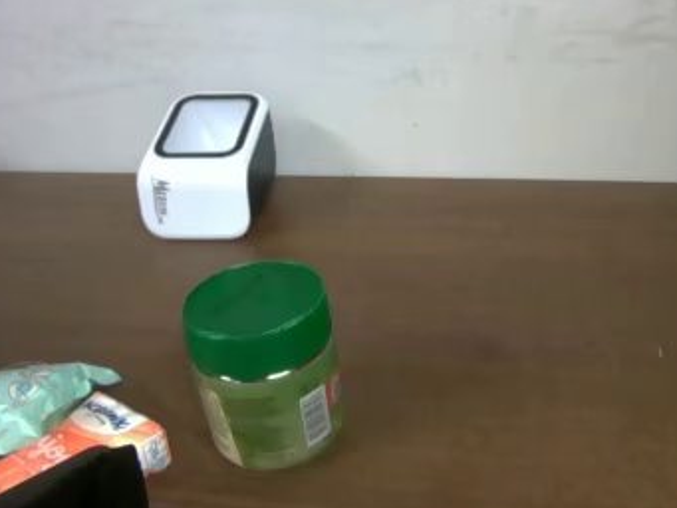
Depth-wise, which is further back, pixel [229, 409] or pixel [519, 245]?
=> pixel [519, 245]
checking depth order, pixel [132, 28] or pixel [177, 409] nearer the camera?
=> pixel [177, 409]
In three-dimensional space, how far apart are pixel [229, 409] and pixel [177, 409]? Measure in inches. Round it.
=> 3
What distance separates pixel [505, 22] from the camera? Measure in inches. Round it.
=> 21
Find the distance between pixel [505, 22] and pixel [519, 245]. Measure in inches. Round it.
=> 8
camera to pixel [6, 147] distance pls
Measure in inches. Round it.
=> 29
